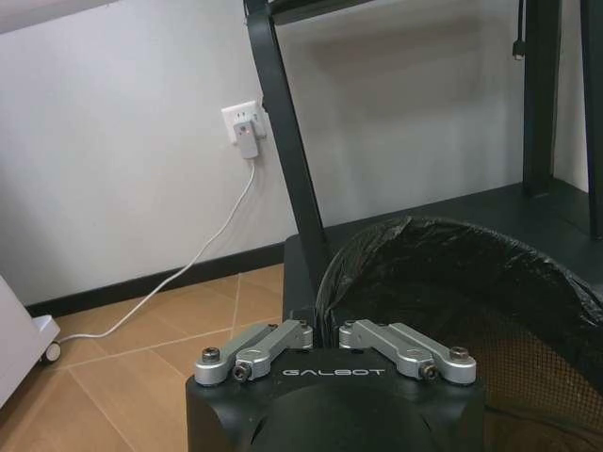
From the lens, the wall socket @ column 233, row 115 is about 85.5 cm away.
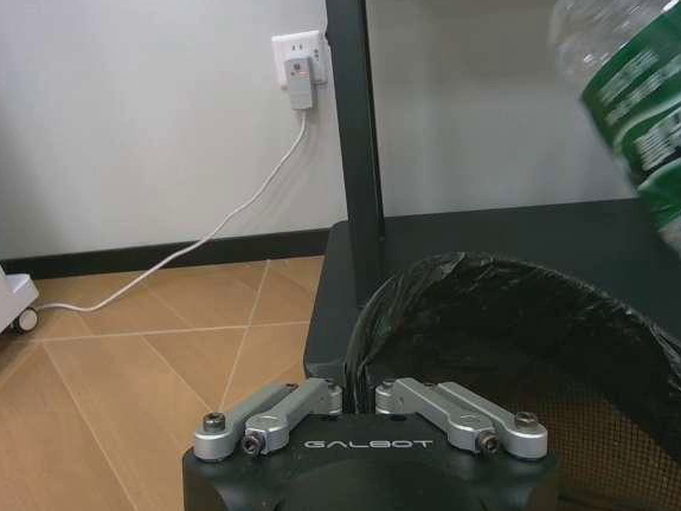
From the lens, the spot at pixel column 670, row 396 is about 26.1 cm away.
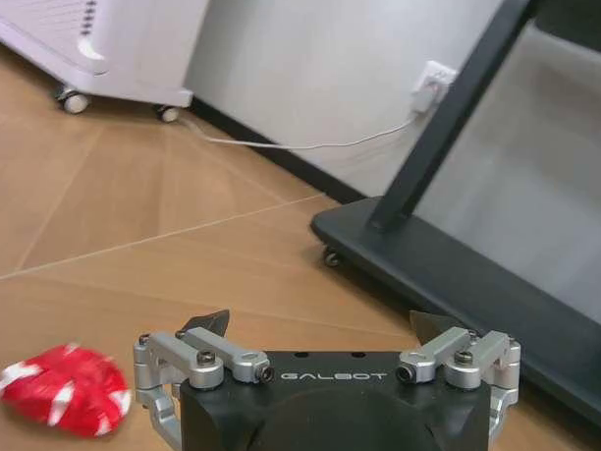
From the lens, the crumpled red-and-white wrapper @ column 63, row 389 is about 27.1 cm away.
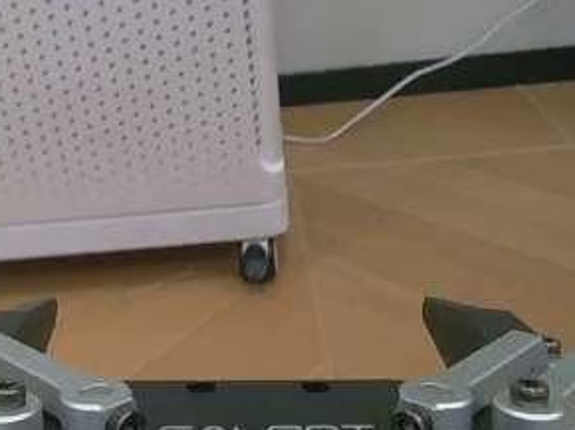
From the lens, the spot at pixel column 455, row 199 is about 103.5 cm away.
